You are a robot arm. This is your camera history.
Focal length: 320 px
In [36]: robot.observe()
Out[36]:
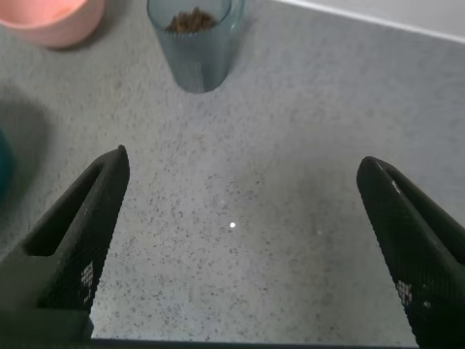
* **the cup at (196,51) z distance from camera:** 31.9 centimetres
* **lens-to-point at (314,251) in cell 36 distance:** 33.2 centimetres
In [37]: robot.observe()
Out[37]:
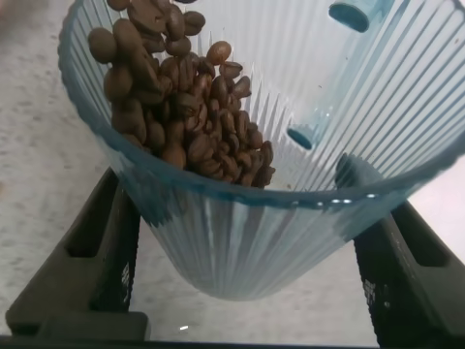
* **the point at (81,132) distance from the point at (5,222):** 7.6 centimetres
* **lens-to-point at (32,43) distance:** 21.3 centimetres
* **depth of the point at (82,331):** 5.9 centimetres
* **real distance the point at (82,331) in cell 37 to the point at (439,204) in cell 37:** 47.8 centimetres
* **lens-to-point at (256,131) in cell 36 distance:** 38.1 centimetres
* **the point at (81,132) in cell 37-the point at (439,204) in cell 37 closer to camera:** the point at (81,132) in cell 37
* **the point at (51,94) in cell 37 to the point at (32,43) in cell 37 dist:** 4.0 centimetres
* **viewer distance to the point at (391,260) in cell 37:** 8.6 centimetres
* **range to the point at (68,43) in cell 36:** 39.6 centimetres
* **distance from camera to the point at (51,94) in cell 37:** 21.2 centimetres
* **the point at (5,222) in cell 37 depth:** 17.5 centimetres
